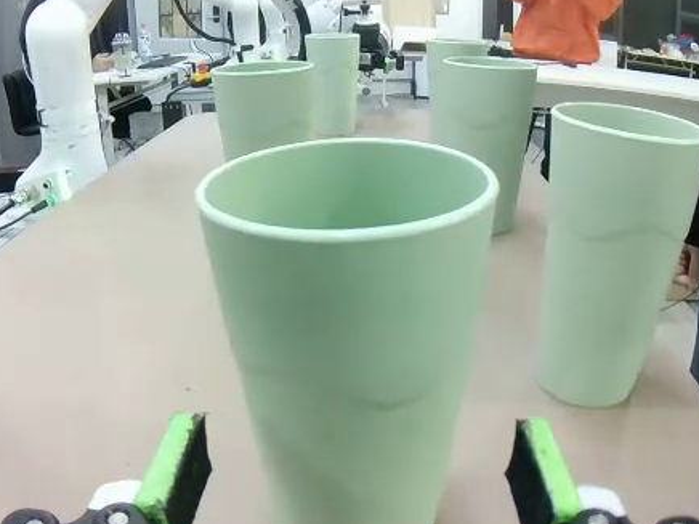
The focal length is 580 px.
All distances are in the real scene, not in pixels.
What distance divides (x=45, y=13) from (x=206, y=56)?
249.7cm

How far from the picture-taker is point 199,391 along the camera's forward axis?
0.334 meters

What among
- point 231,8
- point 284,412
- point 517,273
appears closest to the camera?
point 284,412

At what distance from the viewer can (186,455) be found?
0.366 ft

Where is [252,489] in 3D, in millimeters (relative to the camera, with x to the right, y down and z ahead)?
(-47, 112, 264)

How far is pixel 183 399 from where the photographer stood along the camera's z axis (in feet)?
1.069

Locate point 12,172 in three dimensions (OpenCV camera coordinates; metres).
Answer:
(-1.503, -0.403, 2.244)

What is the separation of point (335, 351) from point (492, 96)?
392mm

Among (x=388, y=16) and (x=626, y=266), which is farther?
(x=388, y=16)

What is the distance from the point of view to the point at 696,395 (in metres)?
0.319

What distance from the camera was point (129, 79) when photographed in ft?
7.654

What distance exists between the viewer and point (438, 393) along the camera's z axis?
171 millimetres

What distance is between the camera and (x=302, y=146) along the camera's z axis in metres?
0.206

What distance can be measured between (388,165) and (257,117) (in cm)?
27.8

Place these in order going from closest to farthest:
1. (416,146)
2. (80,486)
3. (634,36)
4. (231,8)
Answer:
(416,146) < (80,486) < (231,8) < (634,36)

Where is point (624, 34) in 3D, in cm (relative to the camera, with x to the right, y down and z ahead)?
(292.6, -238.9, 529.3)

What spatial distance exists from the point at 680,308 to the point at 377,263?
2512 millimetres

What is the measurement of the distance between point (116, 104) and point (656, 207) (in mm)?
2728

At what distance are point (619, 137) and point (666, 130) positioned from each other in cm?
7.9

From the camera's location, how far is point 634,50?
5.321 m

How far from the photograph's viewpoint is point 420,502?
0.201 metres

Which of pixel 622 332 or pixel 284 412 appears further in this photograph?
pixel 622 332

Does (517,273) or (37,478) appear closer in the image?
(37,478)
